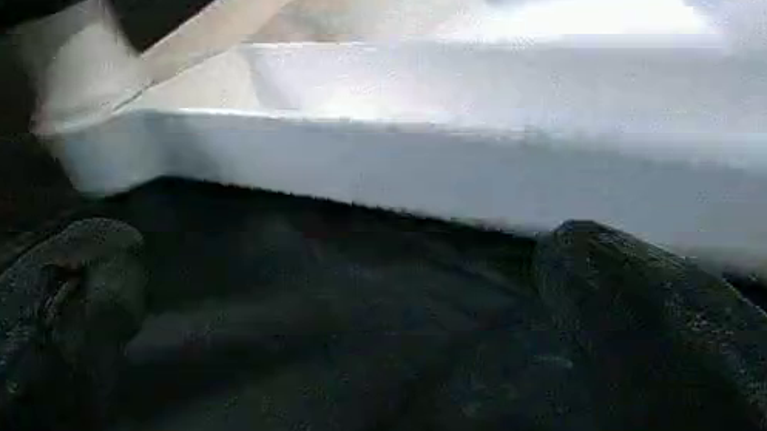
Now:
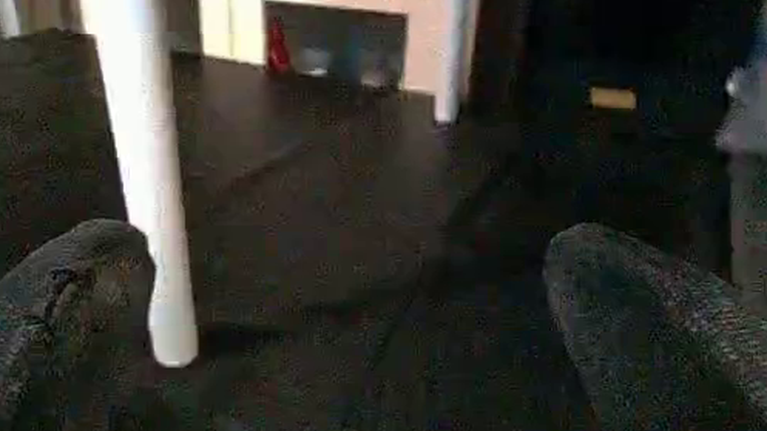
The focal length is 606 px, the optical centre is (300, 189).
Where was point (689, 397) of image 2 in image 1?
on the gripper
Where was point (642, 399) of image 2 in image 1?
on the gripper
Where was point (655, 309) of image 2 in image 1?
on the gripper
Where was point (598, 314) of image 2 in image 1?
on the gripper
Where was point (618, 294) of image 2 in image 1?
on the gripper
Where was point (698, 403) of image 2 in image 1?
on the gripper
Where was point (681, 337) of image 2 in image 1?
on the gripper
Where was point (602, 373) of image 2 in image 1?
on the gripper
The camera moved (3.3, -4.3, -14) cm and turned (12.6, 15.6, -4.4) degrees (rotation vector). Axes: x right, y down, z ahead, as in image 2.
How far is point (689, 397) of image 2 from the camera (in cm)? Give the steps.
Match in image 1: it moves with the camera, so can't triangulate
Depth ~ 6.8 cm
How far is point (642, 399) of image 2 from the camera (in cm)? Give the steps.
Match in image 1: it moves with the camera, so can't triangulate
Depth ~ 7.5 cm
